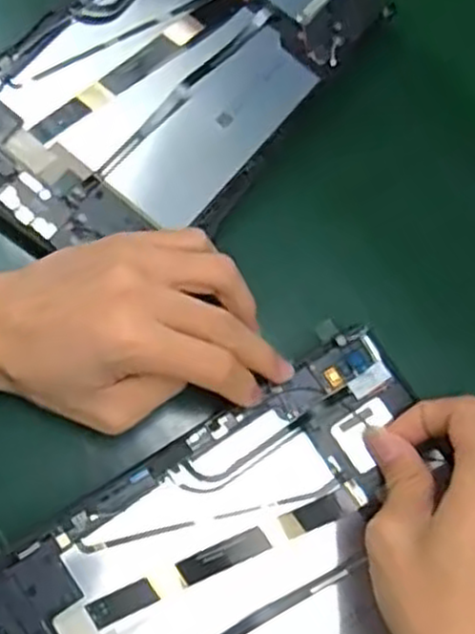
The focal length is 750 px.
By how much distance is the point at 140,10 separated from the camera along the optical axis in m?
0.438

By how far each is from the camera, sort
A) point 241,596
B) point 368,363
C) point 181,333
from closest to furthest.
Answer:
1. point 181,333
2. point 241,596
3. point 368,363

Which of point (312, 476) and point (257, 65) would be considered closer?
point (312, 476)

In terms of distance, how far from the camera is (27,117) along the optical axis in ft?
1.366

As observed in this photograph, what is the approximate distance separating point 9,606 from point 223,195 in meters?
0.242

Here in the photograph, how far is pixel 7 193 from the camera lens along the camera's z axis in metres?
0.399

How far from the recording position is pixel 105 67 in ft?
1.401

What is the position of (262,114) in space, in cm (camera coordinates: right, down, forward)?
(1.4, -11.5, 43.0)

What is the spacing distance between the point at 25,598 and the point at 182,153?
0.819 feet

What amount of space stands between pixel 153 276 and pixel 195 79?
14.5cm

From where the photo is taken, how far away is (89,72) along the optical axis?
0.425 meters

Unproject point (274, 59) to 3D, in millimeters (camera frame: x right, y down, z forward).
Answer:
(20, -148, 438)

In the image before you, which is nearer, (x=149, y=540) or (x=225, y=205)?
(x=149, y=540)

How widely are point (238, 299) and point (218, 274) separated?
1.9cm

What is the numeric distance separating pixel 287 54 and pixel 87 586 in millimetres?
312

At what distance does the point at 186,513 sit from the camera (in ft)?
1.233

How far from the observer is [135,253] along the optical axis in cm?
35.3

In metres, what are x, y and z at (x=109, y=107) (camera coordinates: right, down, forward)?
(-0.073, -0.119, 0.422)

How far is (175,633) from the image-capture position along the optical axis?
361 millimetres

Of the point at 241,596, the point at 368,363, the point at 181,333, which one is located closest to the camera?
the point at 181,333

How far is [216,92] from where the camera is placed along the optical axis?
1.409 feet

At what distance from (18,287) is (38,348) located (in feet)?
0.132
